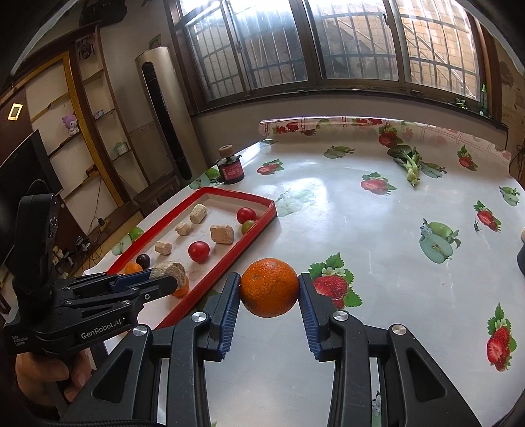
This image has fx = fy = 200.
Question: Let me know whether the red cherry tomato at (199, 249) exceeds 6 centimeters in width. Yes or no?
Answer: no

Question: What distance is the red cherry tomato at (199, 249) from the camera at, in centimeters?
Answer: 29.1 centimeters

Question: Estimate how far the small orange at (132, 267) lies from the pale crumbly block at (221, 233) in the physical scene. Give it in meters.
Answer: 0.171 meters

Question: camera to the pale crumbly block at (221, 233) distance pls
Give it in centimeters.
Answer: 30.9 centimeters

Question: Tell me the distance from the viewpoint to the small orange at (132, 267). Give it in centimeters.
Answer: 28.1 centimeters

